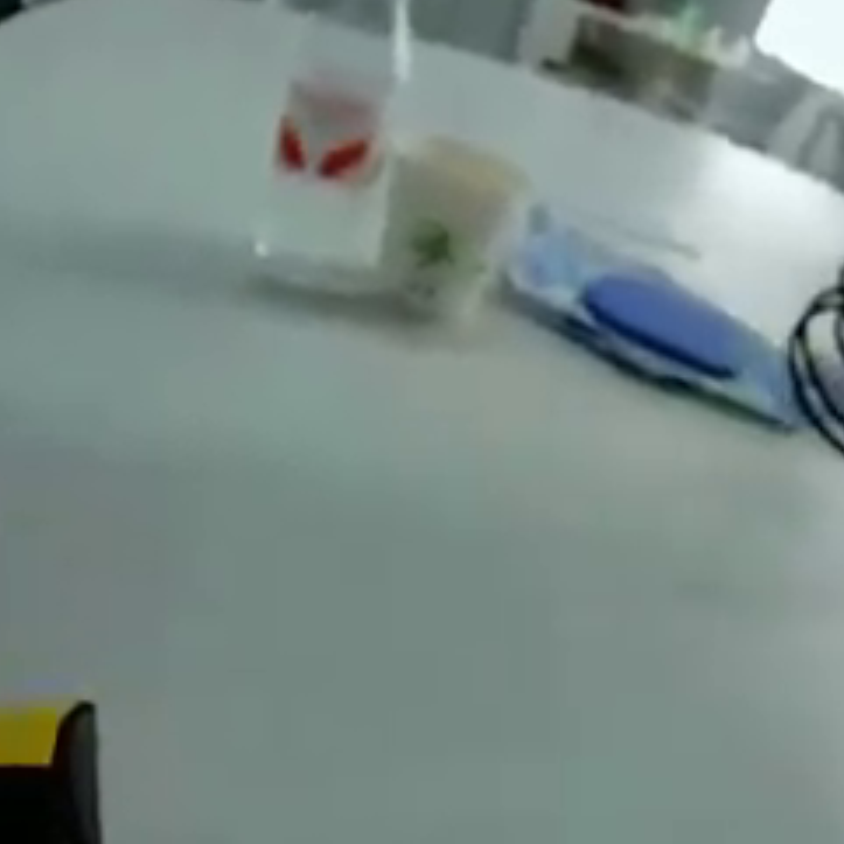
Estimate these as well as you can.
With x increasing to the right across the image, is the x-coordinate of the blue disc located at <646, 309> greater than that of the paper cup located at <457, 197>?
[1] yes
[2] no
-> 1
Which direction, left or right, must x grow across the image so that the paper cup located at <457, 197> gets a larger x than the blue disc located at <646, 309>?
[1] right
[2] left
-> 2
